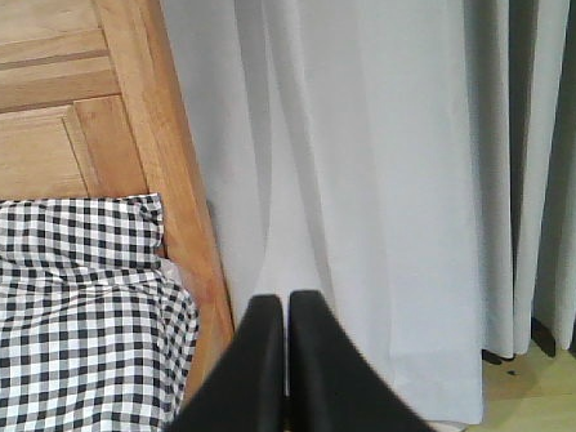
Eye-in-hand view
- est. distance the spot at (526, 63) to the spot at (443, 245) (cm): 31.1
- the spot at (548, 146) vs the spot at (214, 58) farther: spot at (548, 146)
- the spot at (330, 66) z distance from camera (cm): 86.3
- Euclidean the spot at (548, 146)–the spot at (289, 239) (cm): 45.4
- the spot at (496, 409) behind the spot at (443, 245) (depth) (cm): 24.8
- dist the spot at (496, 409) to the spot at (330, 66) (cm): 76.6
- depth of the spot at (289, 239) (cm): 100.6
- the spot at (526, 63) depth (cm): 99.4
